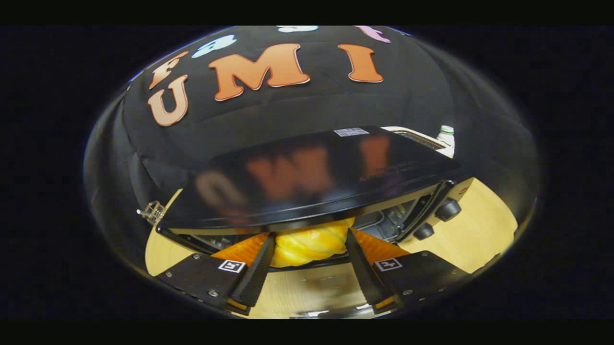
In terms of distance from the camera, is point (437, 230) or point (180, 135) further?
point (180, 135)

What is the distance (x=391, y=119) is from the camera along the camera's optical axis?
63.1 cm

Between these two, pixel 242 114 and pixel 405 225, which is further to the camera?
pixel 242 114

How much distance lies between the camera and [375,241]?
10.5 centimetres

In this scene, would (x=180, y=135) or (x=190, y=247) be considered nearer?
(x=190, y=247)

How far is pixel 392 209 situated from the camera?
0.20 metres

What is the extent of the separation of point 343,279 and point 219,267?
22.7 centimetres

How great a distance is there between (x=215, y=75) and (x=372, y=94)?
0.68 metres

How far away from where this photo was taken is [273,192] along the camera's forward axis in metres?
0.14

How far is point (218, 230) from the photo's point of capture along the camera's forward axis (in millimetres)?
109

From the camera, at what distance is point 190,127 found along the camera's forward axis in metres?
0.53

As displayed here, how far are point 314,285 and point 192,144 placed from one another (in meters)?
0.81

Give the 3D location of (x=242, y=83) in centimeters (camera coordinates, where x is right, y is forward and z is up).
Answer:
(-26.5, 46.0, 42.8)

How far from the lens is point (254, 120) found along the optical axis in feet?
1.89

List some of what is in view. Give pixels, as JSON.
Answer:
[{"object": "wooden table", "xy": [479, 225]}]

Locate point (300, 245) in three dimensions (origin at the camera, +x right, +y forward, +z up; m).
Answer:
(-0.009, 0.117, -0.062)

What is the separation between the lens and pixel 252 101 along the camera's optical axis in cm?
52.3
